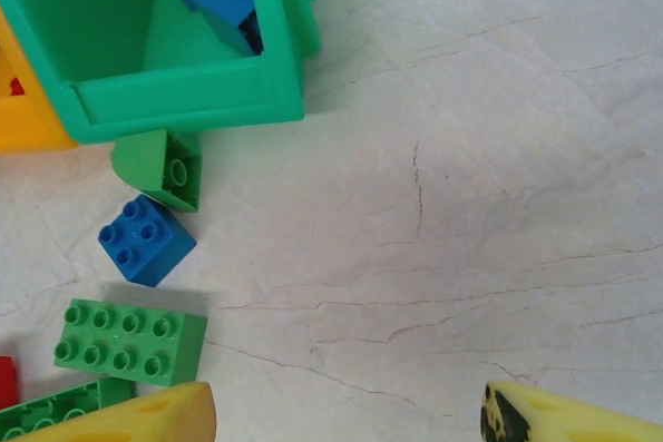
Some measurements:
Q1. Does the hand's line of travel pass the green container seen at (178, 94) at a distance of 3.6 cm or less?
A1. no

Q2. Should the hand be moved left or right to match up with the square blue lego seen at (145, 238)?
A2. Hmm, left.

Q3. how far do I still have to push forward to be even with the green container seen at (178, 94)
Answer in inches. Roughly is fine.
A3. Still 5 in.

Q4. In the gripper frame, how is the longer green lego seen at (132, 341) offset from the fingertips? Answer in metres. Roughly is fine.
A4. The TCP reaches the longer green lego seen at (132, 341) after a tool-frame translation of 0.09 m left, 0.05 m down and 0.08 m forward.

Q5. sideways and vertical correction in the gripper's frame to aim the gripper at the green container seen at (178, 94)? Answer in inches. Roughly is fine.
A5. In the tool frame, pointing the fingers straight at the green container seen at (178, 94) calls for a shift of 3 in left and 2 in up.

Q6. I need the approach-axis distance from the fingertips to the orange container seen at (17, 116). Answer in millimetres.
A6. Close to 155 mm.

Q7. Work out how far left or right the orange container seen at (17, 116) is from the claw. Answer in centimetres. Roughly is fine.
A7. Roughly 16 cm left for the orange container seen at (17, 116).

